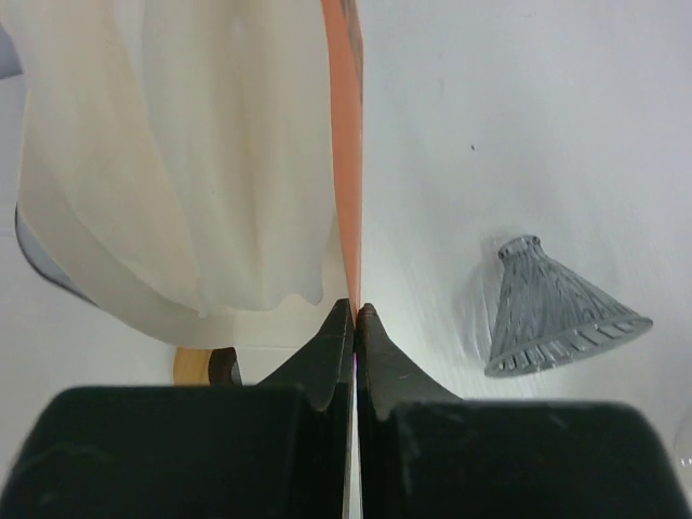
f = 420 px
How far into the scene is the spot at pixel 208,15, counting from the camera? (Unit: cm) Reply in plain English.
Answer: 21.7cm or so.
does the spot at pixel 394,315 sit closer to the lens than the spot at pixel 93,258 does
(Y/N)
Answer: N
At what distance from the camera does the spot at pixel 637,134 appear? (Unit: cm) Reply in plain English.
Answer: 34.2cm from the camera.
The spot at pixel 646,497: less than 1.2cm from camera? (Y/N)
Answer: N
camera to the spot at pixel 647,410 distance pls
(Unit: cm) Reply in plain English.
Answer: Around 33.3cm.
